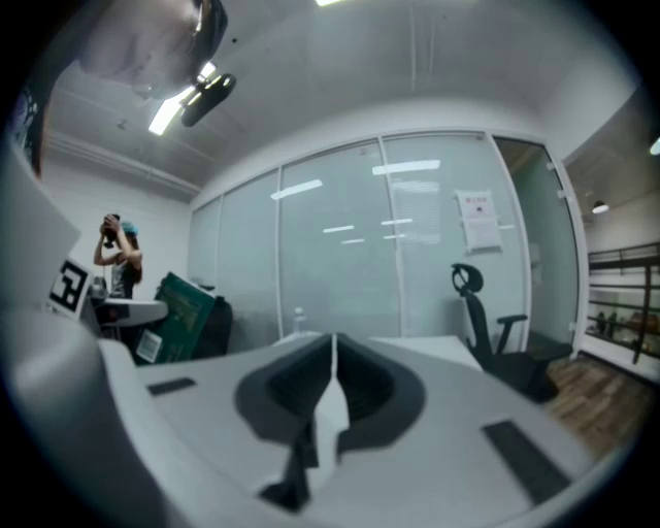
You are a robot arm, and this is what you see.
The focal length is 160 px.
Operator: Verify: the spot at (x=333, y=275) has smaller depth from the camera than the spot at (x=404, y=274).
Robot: No
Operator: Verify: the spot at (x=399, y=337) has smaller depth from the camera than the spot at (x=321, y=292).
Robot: Yes
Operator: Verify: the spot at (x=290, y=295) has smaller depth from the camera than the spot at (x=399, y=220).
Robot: No
